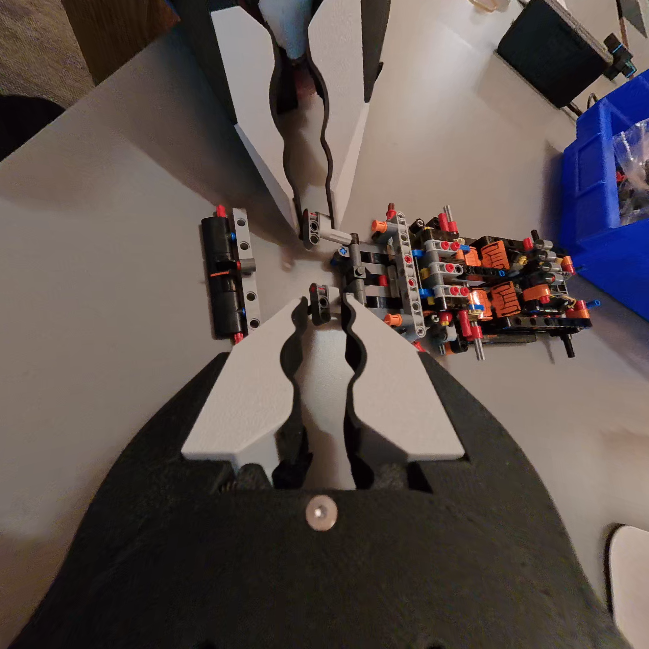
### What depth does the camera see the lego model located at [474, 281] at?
About 19.3 cm

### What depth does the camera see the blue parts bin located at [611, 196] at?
About 24.5 cm

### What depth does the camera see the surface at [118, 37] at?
About 39.2 cm

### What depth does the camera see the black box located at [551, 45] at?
About 34.5 cm

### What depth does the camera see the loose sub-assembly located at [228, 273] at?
About 15.5 cm

